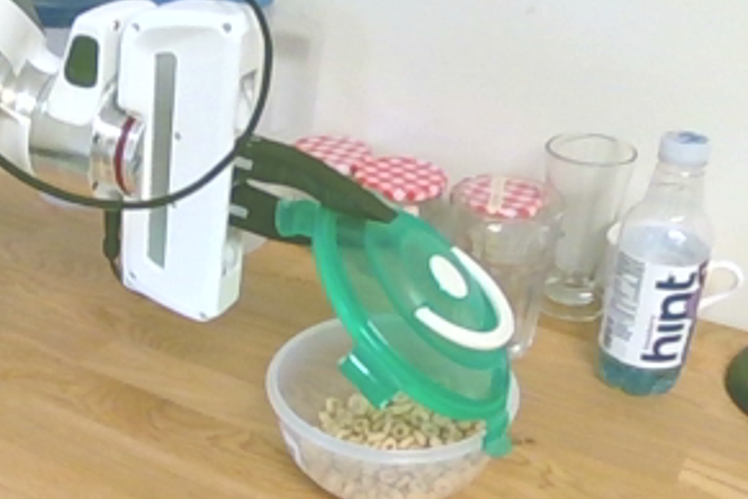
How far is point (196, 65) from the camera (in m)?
0.571
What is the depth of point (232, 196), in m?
0.608
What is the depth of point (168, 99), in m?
0.589
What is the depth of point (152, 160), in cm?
61.7
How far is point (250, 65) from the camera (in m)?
0.588
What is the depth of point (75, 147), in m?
0.604
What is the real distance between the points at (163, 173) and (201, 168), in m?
0.031
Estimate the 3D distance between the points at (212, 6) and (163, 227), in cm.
14.1
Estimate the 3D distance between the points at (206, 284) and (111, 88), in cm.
13.4
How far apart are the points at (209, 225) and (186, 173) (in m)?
0.035
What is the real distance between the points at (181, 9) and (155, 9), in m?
0.015
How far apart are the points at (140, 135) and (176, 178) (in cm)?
3.4
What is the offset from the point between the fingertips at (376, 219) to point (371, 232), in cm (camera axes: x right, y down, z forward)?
-0.3, 0.8, -0.2
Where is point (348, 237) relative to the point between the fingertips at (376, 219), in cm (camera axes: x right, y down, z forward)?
-1.6, 1.0, 0.1
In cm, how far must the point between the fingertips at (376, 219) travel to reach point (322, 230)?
3.2
